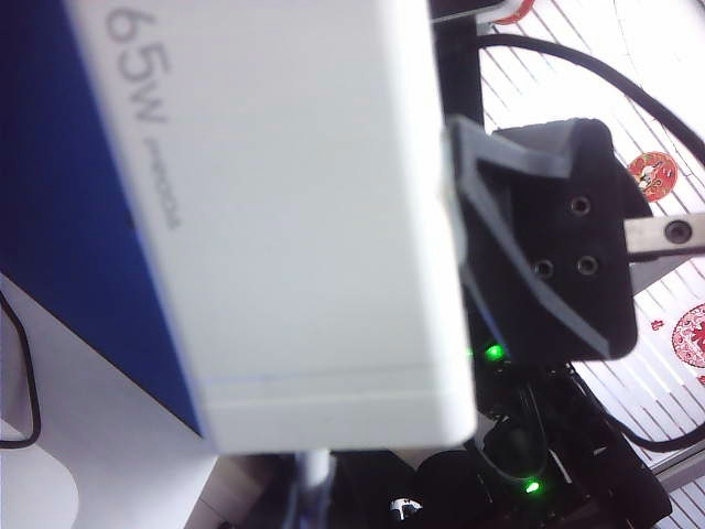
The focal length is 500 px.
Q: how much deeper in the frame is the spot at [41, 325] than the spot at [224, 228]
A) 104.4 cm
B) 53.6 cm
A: B) 53.6 cm
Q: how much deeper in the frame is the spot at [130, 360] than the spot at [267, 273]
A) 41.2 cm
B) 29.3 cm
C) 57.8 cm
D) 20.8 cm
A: C) 57.8 cm
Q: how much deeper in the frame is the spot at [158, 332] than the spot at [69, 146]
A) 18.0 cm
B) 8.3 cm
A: B) 8.3 cm
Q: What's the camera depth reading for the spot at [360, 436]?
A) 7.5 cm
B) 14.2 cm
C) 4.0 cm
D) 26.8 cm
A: A) 7.5 cm
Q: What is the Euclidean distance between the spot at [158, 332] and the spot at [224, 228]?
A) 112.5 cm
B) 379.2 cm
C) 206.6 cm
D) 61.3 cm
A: D) 61.3 cm
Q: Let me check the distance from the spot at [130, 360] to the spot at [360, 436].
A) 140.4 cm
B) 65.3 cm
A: B) 65.3 cm
